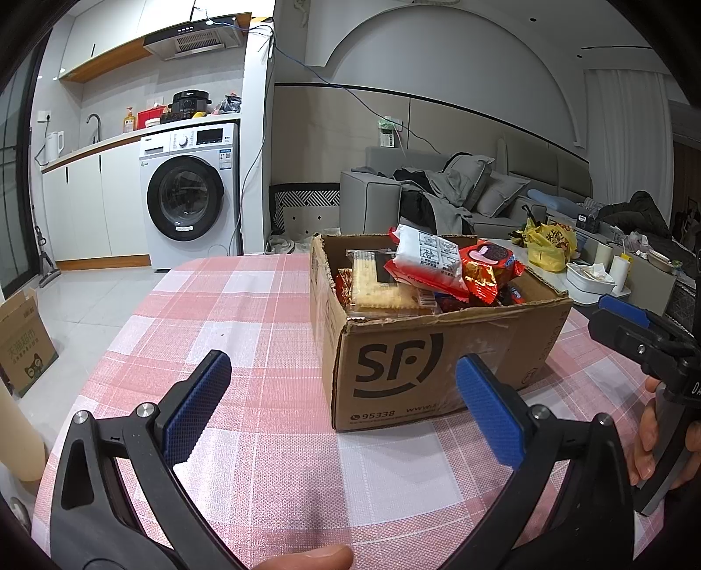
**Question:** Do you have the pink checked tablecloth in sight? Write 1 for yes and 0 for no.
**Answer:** 1

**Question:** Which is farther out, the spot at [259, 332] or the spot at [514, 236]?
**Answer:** The spot at [514, 236] is further.

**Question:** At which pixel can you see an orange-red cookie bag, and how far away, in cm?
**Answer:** [489, 263], 25.9 centimetres

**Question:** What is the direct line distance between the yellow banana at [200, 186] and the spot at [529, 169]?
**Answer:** This image doesn't seem to have a yellow banana in it.

